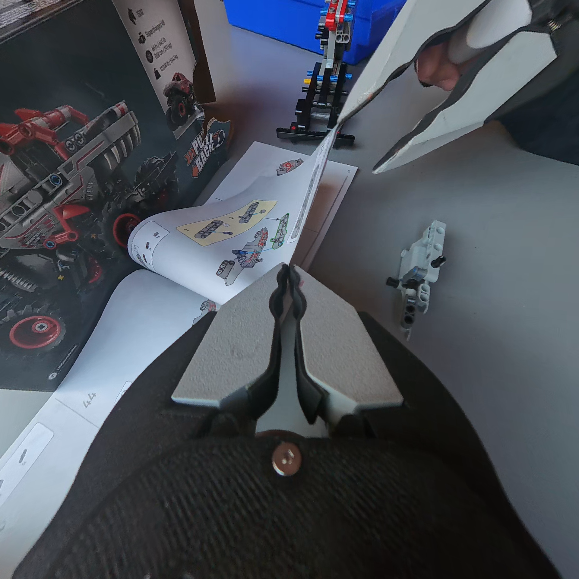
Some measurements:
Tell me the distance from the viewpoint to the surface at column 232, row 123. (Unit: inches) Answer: About 12 in.
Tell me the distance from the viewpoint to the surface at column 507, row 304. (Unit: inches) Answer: About 8 in.
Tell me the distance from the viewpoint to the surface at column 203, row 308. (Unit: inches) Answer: About 7 in.
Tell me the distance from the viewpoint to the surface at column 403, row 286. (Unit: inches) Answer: About 8 in.
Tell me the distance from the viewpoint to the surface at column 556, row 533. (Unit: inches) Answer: About 5 in.
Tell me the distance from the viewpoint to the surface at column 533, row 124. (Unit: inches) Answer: About 10 in.
